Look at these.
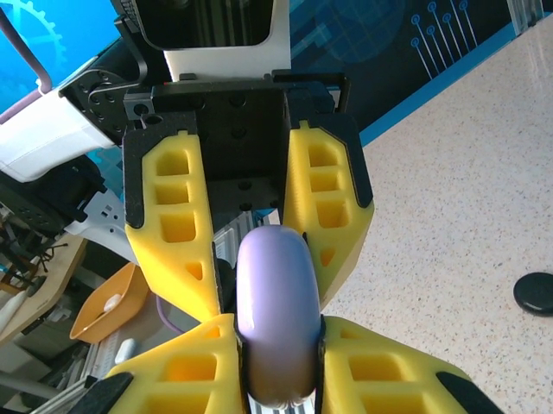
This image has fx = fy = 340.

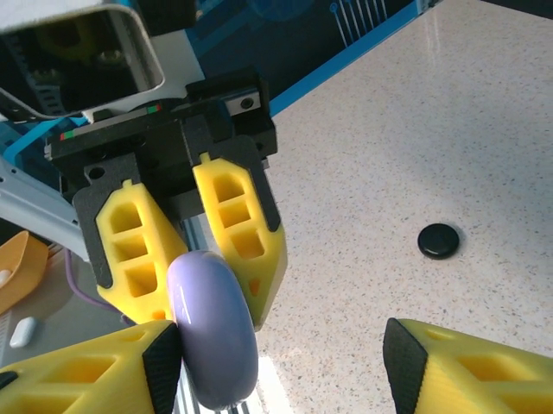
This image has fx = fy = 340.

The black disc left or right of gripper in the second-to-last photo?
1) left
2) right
2
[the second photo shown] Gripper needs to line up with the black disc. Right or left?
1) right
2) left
1
